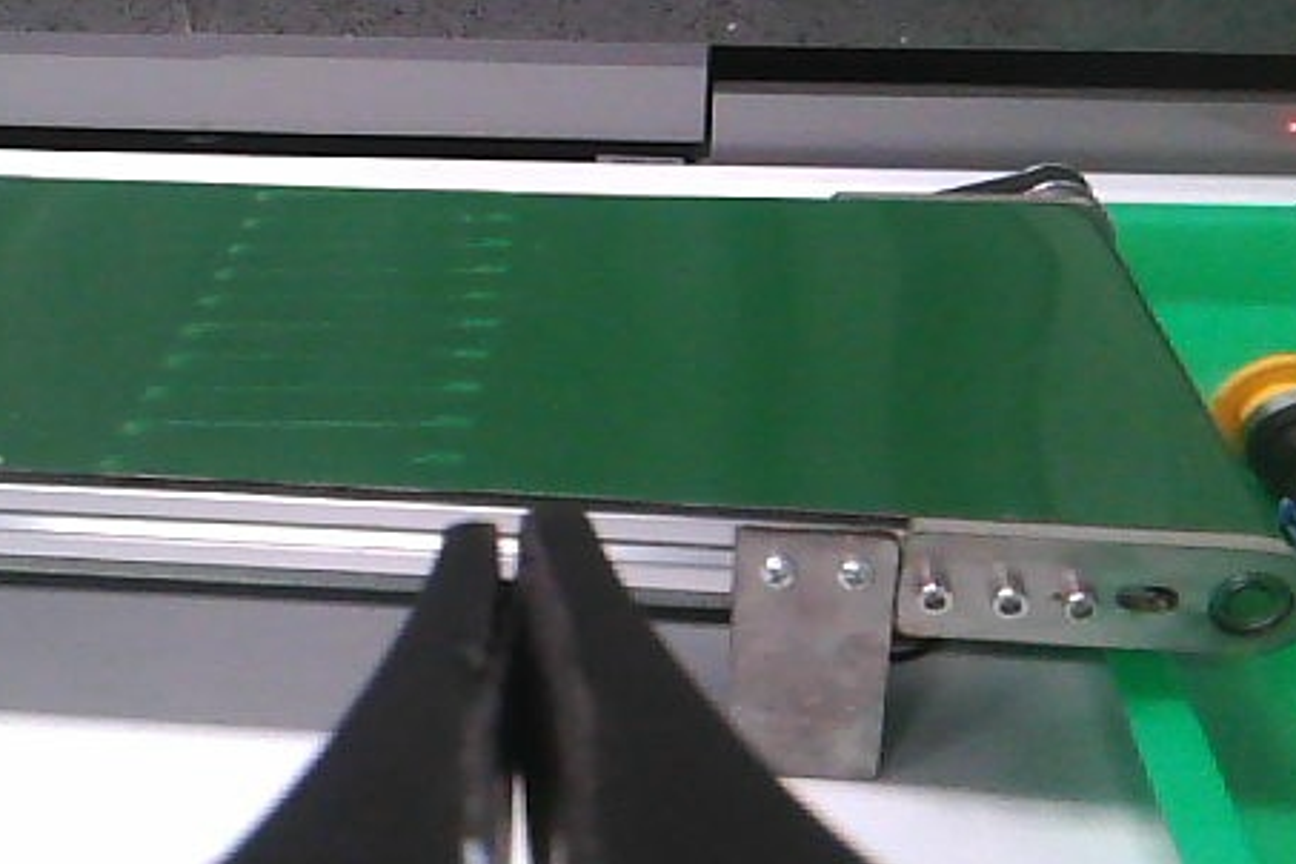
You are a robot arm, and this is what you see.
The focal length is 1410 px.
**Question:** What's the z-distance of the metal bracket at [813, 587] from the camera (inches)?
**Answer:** 11.6

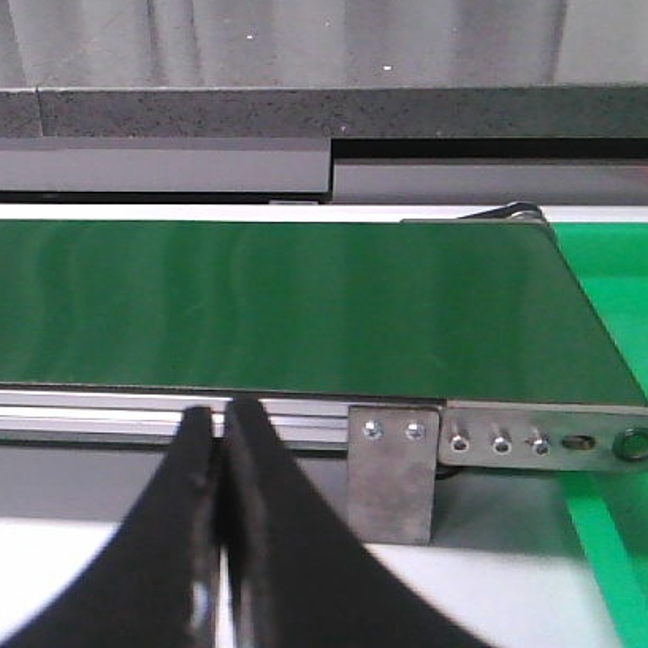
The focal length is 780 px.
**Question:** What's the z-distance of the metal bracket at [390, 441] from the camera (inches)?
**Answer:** 11.6

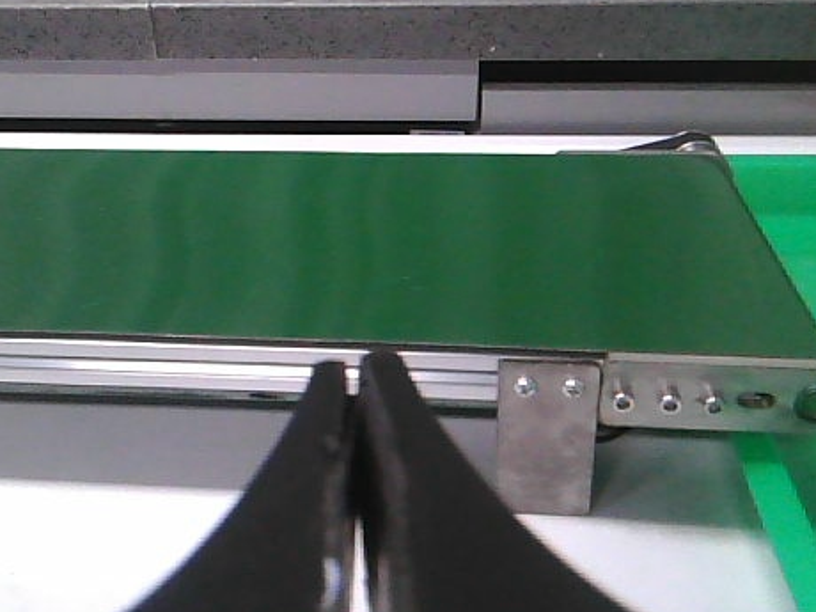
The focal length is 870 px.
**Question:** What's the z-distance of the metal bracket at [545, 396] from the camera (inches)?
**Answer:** 11.6

